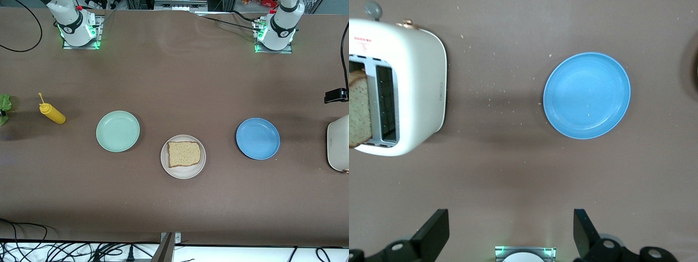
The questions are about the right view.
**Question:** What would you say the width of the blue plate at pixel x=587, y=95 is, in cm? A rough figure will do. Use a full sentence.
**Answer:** The span of the blue plate at pixel x=587, y=95 from edge to edge is 20 cm.

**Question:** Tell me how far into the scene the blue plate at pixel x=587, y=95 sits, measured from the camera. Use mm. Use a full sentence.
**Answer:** Seen from the camera, the blue plate at pixel x=587, y=95 lies at a depth of 496 mm.

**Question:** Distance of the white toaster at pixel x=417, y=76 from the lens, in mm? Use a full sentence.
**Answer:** The camera sees the white toaster at pixel x=417, y=76 at a depth of 348 mm.

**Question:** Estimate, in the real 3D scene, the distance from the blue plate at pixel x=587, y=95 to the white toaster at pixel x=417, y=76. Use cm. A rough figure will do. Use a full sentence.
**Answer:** The distance from the blue plate at pixel x=587, y=95 to the white toaster at pixel x=417, y=76 is 36 cm.

